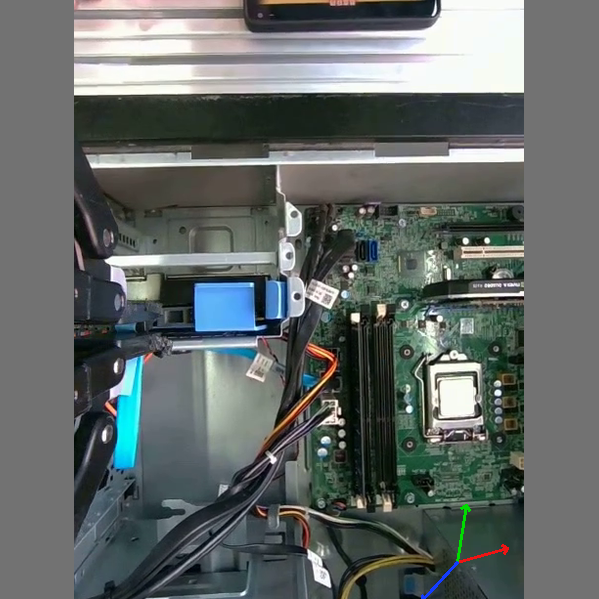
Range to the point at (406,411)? Approximately 30.7 cm
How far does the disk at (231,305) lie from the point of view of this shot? Approximately 16.8 cm
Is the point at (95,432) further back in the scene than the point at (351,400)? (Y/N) N
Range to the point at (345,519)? Approximately 30.2 cm
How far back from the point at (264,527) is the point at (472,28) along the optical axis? Approximately 6.4 cm
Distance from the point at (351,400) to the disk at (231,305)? Approximately 17.3 cm
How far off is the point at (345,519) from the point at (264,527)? Approximately 6.7 cm
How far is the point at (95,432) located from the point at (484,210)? Approximately 31.9 cm
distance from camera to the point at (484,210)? Approximately 31.8 cm
